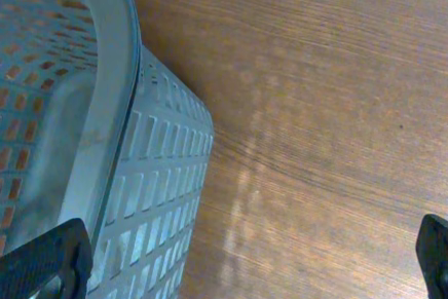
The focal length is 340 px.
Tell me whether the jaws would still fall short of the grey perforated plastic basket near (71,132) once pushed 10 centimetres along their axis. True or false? True
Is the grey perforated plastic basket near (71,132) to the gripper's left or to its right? left
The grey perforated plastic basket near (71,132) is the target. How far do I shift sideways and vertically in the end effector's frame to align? 24.2 centimetres to the left / 13.5 centimetres down
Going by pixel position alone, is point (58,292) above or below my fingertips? Below
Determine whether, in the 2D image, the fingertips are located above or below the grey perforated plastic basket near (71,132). Below
